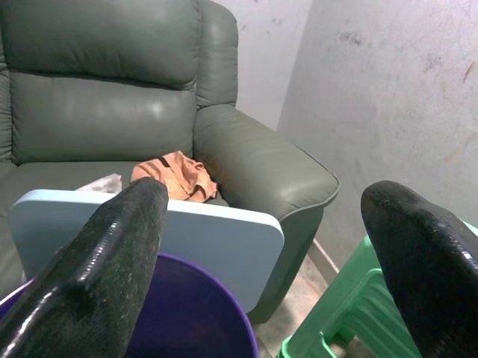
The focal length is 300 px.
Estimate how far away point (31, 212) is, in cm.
38.0
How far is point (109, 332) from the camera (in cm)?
6.3
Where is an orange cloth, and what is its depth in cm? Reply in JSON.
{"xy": [187, 179], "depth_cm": 82.5}
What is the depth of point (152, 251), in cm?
8.6
